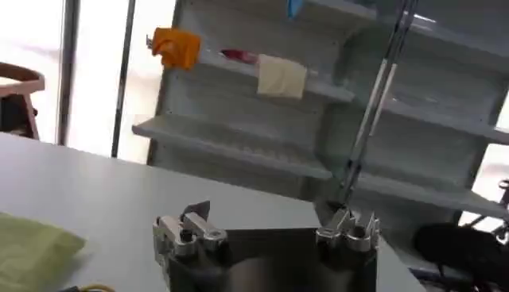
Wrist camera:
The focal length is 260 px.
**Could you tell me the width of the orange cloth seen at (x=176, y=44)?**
Approximately 188 mm.

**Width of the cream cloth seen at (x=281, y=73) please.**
Approximately 196 mm.

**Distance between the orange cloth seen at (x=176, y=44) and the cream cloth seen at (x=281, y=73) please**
Approximately 441 mm.

